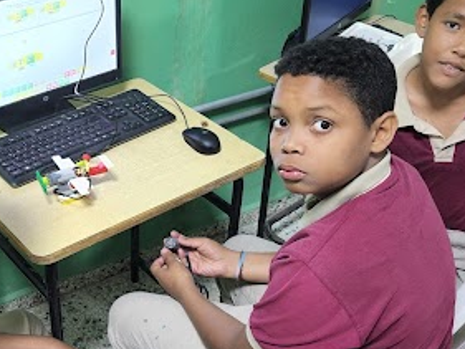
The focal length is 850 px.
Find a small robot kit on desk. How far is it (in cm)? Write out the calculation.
Pixel: (73, 176)
Endpoints: (42, 189), (110, 161)
Apparent span = √((110 − 42)² + (189 − 161)²) = 74 px
True span ≈ 16.5 cm
Distance from the camera = focal length × true span / apparent span = 850 × 16.5 / 74 = 189.5 cm
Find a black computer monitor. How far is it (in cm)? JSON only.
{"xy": [35, 42], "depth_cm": 203.0}
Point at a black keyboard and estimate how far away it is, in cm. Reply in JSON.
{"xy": [76, 134], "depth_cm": 205.3}
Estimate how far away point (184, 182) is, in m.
1.959
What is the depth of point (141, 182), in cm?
195.8
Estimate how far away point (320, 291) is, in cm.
140.0
